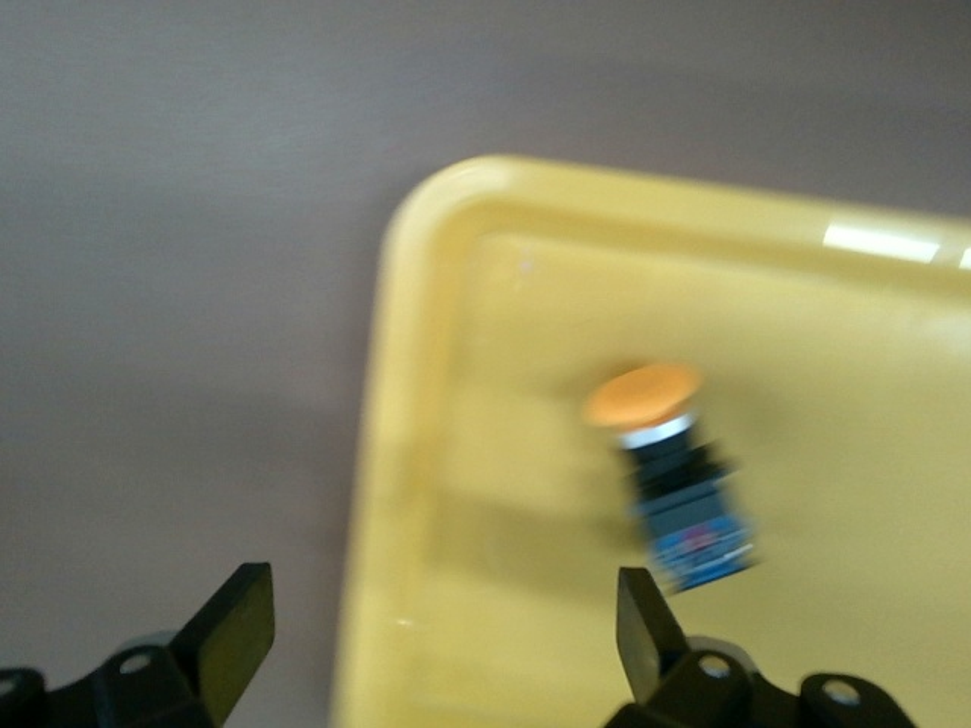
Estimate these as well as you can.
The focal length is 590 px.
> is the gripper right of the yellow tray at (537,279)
no
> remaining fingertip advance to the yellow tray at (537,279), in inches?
2.9 inches
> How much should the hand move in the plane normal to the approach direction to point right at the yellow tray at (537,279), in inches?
right by 1.2 inches; up by 3.4 inches
